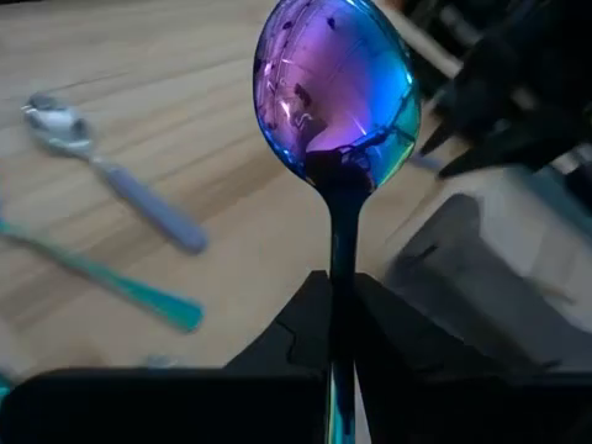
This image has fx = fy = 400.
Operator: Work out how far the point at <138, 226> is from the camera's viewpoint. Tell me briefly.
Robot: The point at <138, 226> sits about 28.9 centimeters away.
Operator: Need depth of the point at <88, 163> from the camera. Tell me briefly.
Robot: Around 30.2 centimeters.
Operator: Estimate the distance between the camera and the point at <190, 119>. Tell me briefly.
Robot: Approximately 36.9 centimeters.
